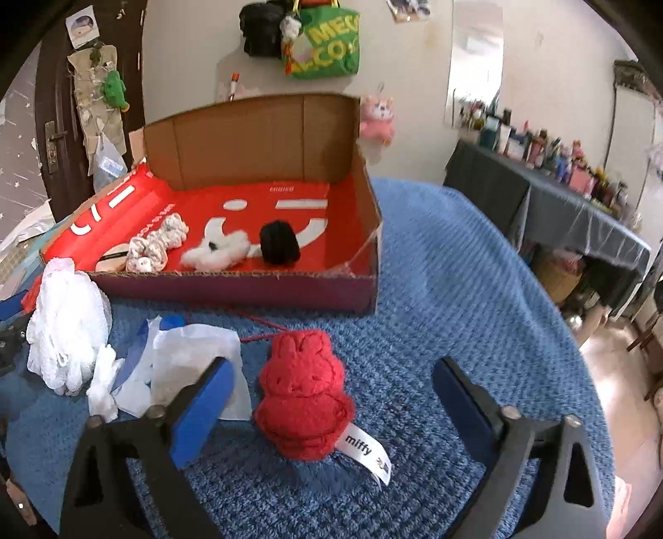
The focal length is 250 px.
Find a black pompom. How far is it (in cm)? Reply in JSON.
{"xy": [279, 243], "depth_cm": 18.4}
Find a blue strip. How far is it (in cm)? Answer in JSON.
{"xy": [135, 356], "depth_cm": 11.9}
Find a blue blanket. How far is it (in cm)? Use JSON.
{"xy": [448, 290], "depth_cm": 19.1}
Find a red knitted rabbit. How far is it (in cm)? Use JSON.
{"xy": [304, 392], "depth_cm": 10.0}
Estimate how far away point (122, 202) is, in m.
0.263
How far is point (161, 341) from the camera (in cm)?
12.4
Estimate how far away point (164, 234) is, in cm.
19.7
